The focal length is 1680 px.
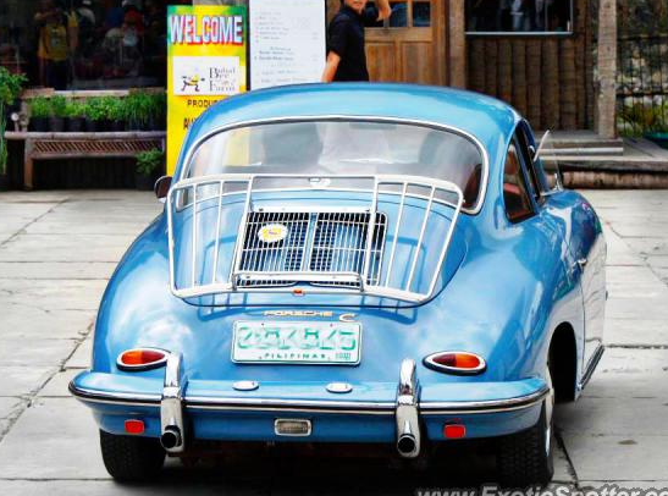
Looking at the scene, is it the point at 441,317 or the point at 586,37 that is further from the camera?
the point at 586,37

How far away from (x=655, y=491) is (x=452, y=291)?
1108 millimetres

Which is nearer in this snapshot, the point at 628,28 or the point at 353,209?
the point at 353,209

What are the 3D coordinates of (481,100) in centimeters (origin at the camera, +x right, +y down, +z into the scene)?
(66, -66, 748)

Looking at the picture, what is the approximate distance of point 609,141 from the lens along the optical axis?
17.2 m

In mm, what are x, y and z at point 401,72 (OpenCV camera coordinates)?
(703, -1835, 17544)

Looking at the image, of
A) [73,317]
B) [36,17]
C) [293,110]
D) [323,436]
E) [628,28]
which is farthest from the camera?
[628,28]

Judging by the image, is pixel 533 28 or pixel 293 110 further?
pixel 533 28

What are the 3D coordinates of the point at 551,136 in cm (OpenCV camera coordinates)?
(227, -117, 1751)

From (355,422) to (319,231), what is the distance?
0.92 metres

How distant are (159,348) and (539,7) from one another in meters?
13.8

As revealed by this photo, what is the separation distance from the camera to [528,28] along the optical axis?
63.1 feet

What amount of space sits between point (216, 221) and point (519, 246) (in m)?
1.20

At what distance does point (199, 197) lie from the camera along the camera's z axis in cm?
687

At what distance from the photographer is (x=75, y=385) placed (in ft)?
20.2

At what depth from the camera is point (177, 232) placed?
6.71m

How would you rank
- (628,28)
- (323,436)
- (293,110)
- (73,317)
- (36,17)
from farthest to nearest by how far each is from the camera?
(628,28), (36,17), (73,317), (293,110), (323,436)

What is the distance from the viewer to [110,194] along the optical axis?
1681 cm

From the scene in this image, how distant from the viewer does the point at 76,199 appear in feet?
53.9

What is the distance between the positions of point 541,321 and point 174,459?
5.53ft

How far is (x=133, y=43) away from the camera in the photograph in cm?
1738

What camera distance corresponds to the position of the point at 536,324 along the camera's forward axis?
20.5ft

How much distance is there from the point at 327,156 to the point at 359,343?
1277mm
